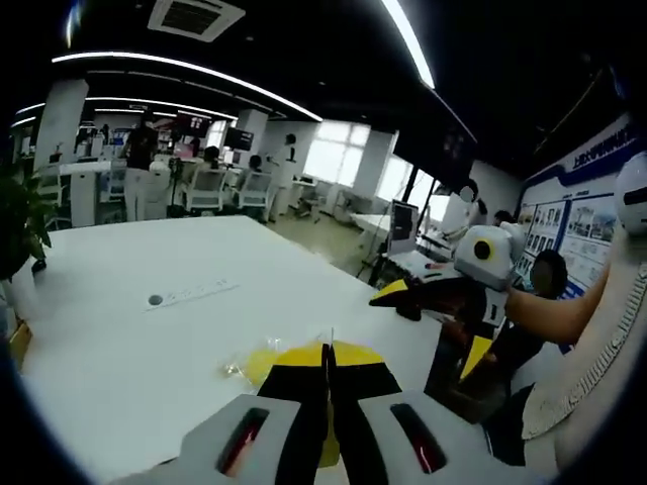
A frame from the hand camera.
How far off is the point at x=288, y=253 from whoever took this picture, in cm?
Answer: It's 92.2 cm away.
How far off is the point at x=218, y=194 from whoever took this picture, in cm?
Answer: It's 250.6 cm away.
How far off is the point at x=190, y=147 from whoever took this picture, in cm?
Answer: It's 270.8 cm away.
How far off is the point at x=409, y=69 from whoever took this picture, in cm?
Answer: It's 215.8 cm away.
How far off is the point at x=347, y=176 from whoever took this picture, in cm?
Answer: It's 533.8 cm away.
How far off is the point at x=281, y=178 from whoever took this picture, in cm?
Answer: It's 355.6 cm away.
